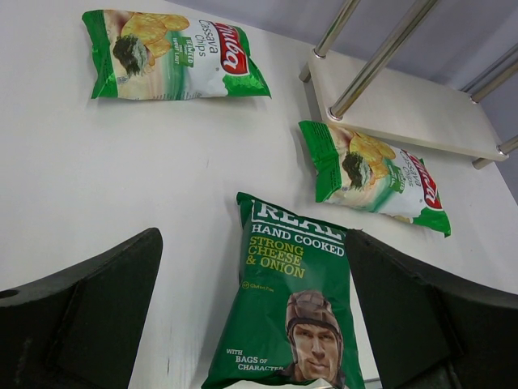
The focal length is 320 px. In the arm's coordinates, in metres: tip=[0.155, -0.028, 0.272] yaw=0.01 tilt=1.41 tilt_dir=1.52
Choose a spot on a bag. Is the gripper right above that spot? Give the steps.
Bag: pixel (150, 56)
Spot straight below the gripper: (176, 323)
Offset right in the picture: about -0.097 m
Offset up in the picture: about 0.340 m
Picture right, in the arm's axes = (cos(yaw), sin(yaw)) = (cos(0.01), sin(0.01)) = (1.000, 0.010)
Picture up, in the arm's axes = (-sin(yaw), cos(yaw)) = (-0.010, 1.000)
Move = offset right * picture right + offset up * picture up = -0.097 * (1.000, 0.010) + 0.340 * (-0.010, 1.000) = (-0.100, 0.339) m
Target = tip + move = (0.155, -0.028) + (-0.100, 0.339) = (0.055, 0.311) m
Distance to move = sqrt((-0.100)^2 + 0.339^2) = 0.353 m
Lined up (within 0.02 m)? 0.353 >= 0.02, so no
